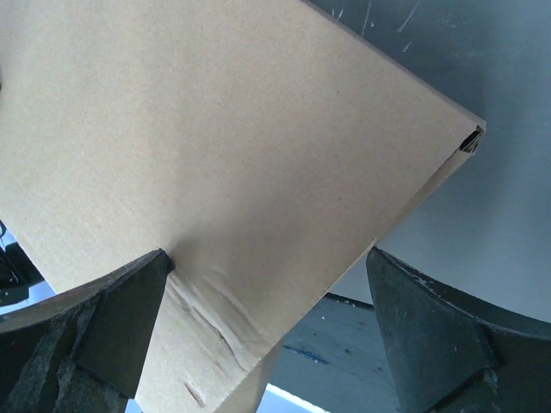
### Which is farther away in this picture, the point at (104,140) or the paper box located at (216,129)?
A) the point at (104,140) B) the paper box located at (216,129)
A

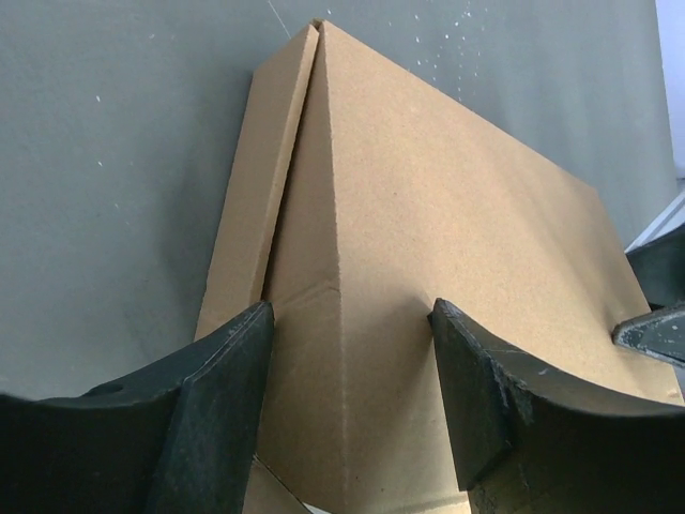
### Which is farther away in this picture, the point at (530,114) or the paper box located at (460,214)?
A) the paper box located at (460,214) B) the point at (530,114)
B

